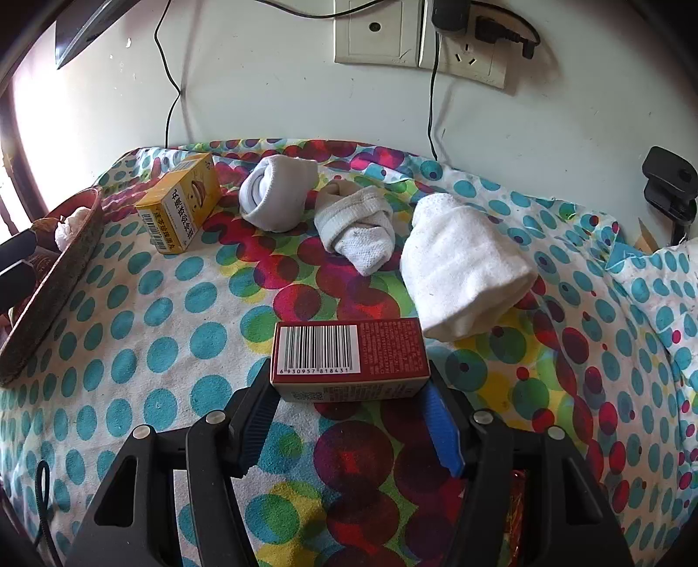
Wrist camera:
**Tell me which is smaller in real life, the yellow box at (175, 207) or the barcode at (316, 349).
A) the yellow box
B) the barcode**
B

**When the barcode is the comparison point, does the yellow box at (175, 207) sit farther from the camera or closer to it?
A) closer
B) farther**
B

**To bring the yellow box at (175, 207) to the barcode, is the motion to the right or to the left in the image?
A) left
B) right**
B

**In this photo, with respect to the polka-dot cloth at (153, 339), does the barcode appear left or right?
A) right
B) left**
A

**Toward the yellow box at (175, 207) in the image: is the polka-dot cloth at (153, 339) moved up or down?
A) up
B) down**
A

